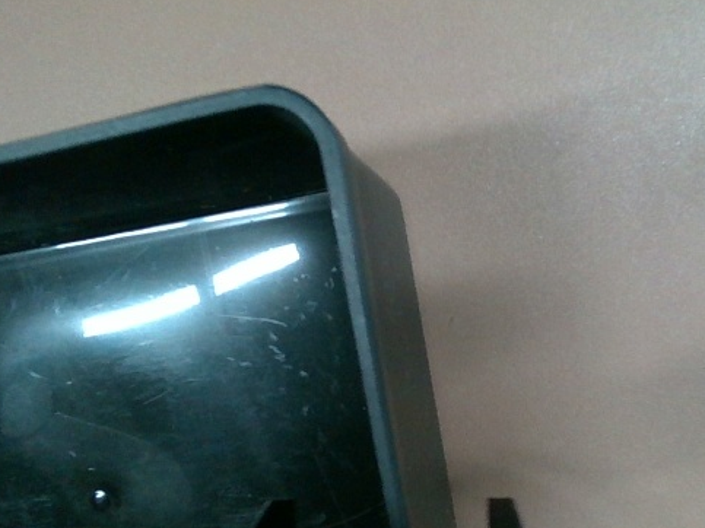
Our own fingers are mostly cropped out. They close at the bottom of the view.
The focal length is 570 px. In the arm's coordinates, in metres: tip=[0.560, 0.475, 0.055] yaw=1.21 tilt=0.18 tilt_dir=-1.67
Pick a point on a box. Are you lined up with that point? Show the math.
Box: pixel (177, 404)
Where the gripper would land: (424, 450)
Gap right in the image: about -0.100 m
Gap up in the image: about 0.016 m
Image right, in the arm's axes = (cos(yaw), sin(yaw)) = (cos(1.21), sin(1.21)) = (0.353, 0.936)
Image up, in the arm's axes = (-sin(yaw), cos(yaw)) = (-0.936, 0.353)
Move = gap right * image right + gap up * image up = -0.100 * (0.353, 0.936) + 0.016 * (-0.936, 0.353) = (-0.050, -0.088) m
Target = tip + move = (0.560, 0.475) + (-0.050, -0.088) = (0.510, 0.387) m
Length of the move = sqrt((-0.050)^2 + (-0.088)^2) = 0.101 m
Lined up (within 0.02 m)? 0.101 >= 0.02, so no
